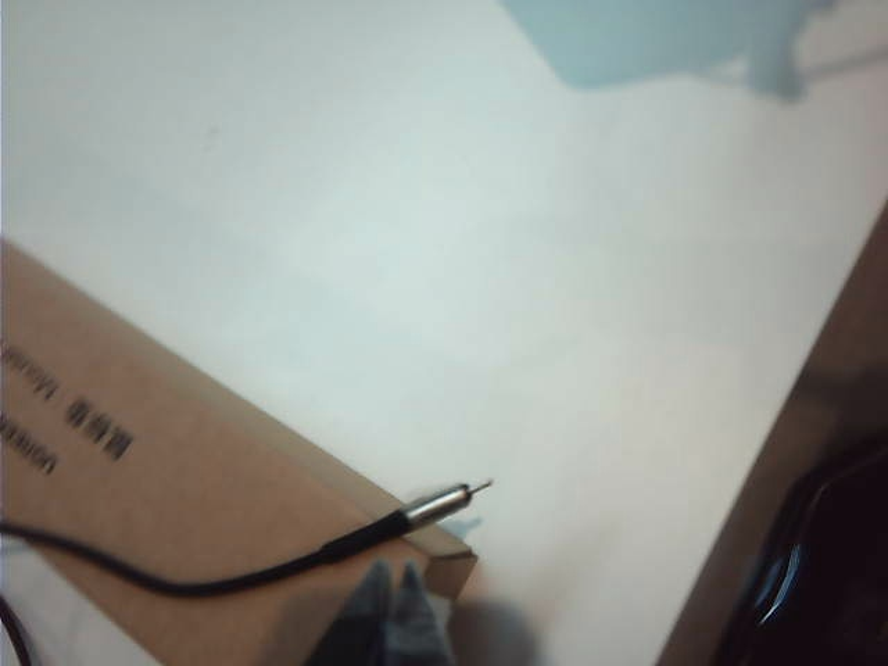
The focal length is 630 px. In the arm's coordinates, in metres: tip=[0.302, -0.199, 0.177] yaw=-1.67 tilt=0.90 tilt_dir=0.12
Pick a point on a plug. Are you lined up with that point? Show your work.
Plug: pixel (447, 497)
Spot straight below the gripper: (531, 583)
Error right in the image ≈ -0.012 m
Error up in the image ≈ 0.022 m
Image right, in the arm's axes = (cos(yaw), sin(yaw)) = (cos(-1.67), sin(-1.67)) = (-0.099, -0.995)
Image up, in the arm's axes = (-sin(yaw), cos(yaw)) = (0.995, -0.099)
Move = error right * image right + error up * image up = -0.012 * (-0.099, -0.995) + 0.022 * (0.995, -0.099) = (0.023, 0.010) m
Goal = tip + move = (0.302, -0.199) + (0.023, 0.010) = (0.325, -0.189) m
Distance to move = sqrt(0.023^2 + 0.010^2) = 0.025 m
Lined up (within 0.02 m)? 0.025 >= 0.02, so no
